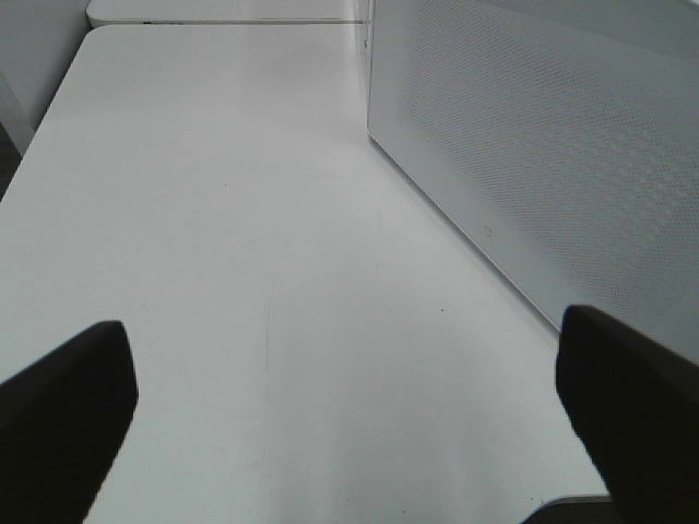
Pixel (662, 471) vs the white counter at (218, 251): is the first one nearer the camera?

yes

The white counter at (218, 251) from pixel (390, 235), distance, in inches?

Around 5.8in, point to point.

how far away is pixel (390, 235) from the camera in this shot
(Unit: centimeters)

I'd estimate 46.5cm.

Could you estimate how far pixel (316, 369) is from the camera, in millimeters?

It's about 385mm away.

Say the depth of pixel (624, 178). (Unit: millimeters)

294mm.

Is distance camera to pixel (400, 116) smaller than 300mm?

no

